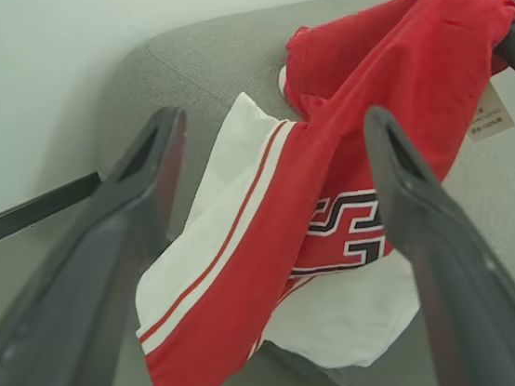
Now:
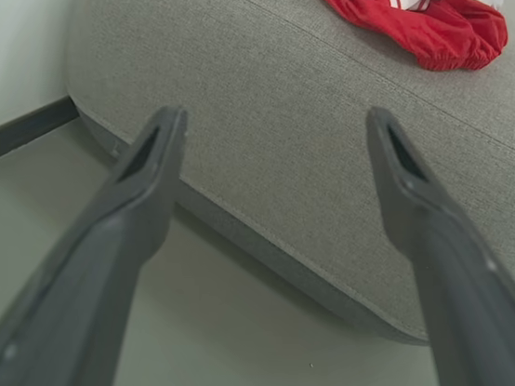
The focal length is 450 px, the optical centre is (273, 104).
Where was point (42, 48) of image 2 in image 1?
[77, 132]
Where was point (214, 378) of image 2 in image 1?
out of view
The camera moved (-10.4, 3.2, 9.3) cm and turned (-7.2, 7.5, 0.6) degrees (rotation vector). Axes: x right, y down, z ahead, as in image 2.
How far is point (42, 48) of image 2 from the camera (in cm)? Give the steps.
Match in image 1: (77, 132)
Lens distortion: small
Corrected for the turn = (77, 132) rotated by (7.2, -7.5, -0.6) degrees = (2, 78)
Shift in x = 2 - 42 = -40 px
Pixels from centre = 2 - 273 = -271 px
Depth = (focal length × move right - pixels from centre × move ahead) / shift = (450 × (-10.4) - (-271) × 9.3) / (-40) = (-4680 - (-2520.3)) / (-40) = -2159.7 / (-40) = 54.0 cm
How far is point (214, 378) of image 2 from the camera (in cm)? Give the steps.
Match in image 1: out of view, so can't triangulate
Depth by eye ≈ 46.5 cm
